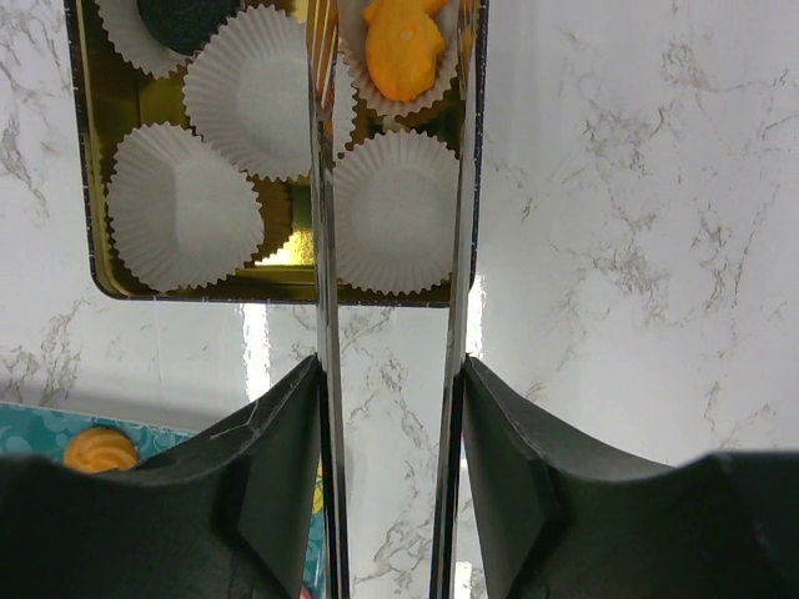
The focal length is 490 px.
### If you had to nudge the orange flower cookie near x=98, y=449 into the gripper's reach, which direction, left or right, in the camera frame would you nudge it? Answer in JSON.
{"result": "right"}

### Which direction should the white paper cup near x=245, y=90 be nudged, right or left, to bring it sideways toward the orange flower cookie in the picture? Answer in JSON.
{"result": "left"}

### For a loop over y counting up from 0 in top-left-origin pixel coordinates, which is reached first, the orange flower cookie or the white paper cup? Answer in JSON.
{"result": "the white paper cup"}

### To look directly at the white paper cup, should a person sharing the camera's viewpoint turn right or left? Answer in JSON.
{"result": "left"}

